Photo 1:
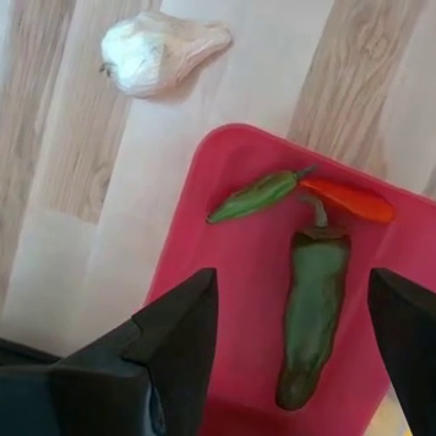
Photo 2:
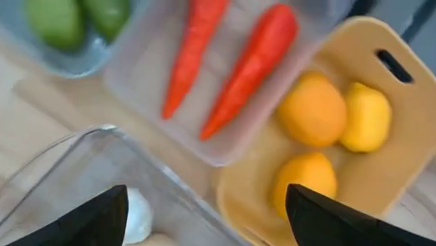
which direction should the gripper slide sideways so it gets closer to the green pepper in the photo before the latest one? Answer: Right
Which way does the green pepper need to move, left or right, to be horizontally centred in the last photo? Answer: Right
